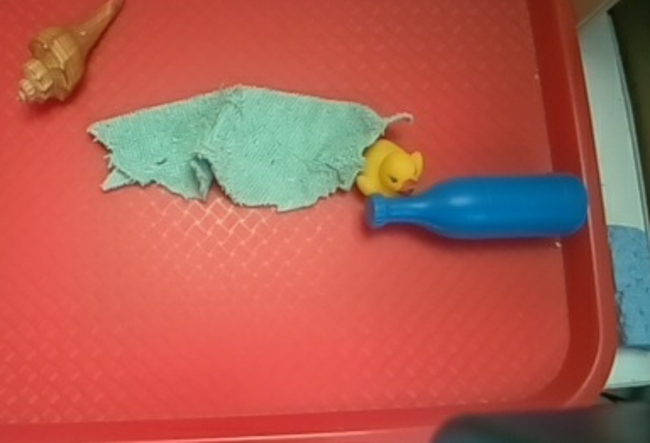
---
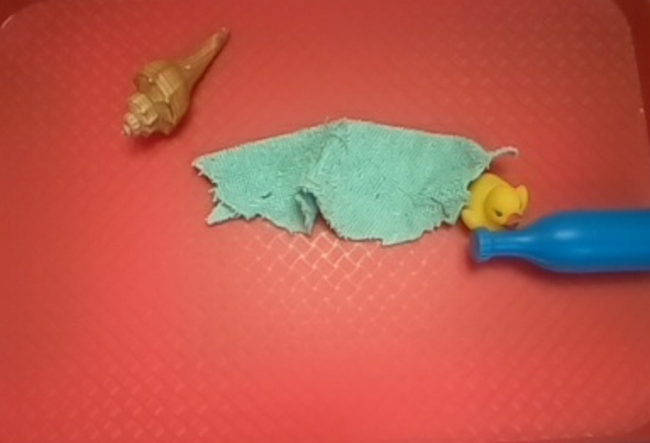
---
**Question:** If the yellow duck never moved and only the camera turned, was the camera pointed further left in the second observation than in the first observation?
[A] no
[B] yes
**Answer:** B

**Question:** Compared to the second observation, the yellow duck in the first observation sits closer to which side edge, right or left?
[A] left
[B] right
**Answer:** A

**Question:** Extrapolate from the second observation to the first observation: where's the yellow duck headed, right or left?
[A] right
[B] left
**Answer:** B

